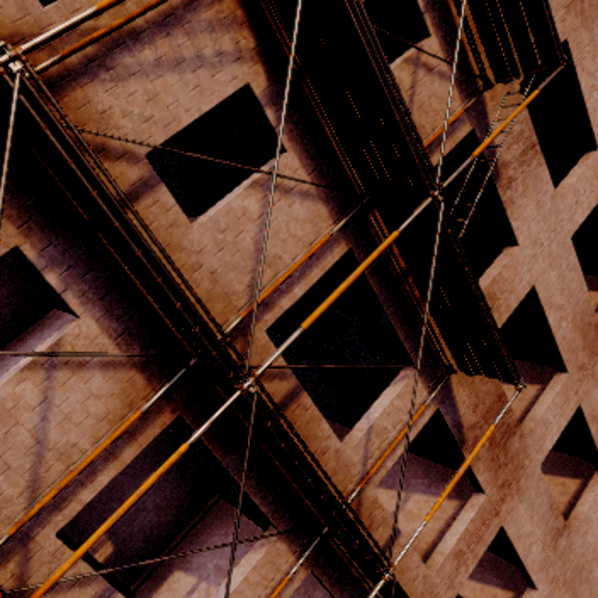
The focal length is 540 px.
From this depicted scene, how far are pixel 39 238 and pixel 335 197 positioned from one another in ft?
15.3

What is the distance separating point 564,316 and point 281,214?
8.73 meters

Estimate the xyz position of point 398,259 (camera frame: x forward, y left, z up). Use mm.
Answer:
(10119, -1817, 725)

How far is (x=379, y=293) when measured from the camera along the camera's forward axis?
990cm

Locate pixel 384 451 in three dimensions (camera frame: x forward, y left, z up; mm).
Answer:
(10276, -1608, -2889)

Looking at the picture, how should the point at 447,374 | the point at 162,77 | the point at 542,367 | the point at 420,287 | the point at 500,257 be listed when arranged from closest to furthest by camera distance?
the point at 162,77 < the point at 420,287 < the point at 447,374 < the point at 500,257 < the point at 542,367

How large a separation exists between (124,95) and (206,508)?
13.7 meters

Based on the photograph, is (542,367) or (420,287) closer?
(420,287)

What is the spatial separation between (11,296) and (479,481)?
12084mm

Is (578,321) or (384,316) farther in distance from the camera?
(578,321)

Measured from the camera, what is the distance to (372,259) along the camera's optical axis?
7341 mm

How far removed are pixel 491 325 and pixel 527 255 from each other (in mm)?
4269

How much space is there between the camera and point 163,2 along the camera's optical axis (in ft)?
22.9

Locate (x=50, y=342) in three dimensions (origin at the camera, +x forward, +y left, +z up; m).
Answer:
(6.72, 3.14, -0.55)

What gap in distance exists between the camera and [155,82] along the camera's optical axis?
7.22 metres

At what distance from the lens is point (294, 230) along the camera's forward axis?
871 centimetres

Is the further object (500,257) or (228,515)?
(228,515)

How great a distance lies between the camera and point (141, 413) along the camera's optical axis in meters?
7.14

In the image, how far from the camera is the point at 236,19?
7863 mm

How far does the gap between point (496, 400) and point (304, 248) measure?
631 cm

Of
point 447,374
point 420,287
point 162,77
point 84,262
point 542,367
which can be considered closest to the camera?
point 84,262

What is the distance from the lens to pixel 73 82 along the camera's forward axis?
6625 mm

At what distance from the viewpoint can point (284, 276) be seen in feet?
27.4
